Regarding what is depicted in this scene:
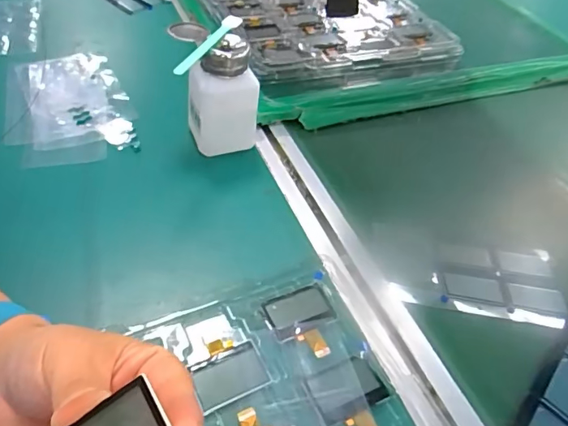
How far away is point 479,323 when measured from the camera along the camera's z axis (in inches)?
14.01

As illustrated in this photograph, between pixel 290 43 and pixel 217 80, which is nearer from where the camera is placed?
pixel 217 80

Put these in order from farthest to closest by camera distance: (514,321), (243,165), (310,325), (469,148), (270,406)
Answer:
1. (469,148)
2. (243,165)
3. (514,321)
4. (310,325)
5. (270,406)

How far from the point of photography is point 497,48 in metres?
0.808

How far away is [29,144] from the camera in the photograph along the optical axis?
1.293 feet

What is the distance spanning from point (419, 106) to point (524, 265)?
8.21 inches

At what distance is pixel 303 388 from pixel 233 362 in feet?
0.148

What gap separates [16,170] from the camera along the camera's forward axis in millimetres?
377

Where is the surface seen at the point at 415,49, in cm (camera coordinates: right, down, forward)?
(15.0, -19.0, 54.5)

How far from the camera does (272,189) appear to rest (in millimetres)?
409

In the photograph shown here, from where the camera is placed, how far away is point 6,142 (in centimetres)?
39.4

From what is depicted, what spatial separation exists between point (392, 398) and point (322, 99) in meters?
0.297

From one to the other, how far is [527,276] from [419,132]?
0.189m

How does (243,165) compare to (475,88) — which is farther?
(475,88)

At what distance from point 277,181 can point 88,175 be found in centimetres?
16.6

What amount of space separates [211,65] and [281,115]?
116 mm

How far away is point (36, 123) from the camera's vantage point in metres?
0.419

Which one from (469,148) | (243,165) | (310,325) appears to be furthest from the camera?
(469,148)

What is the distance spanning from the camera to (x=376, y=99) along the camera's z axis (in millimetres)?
508

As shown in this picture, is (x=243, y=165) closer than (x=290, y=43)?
Yes

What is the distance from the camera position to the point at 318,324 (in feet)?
1.057

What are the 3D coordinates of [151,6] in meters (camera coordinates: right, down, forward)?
(-0.181, -0.281, 0.601)

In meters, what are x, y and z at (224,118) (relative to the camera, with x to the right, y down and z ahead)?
(-0.052, -0.083, 0.397)
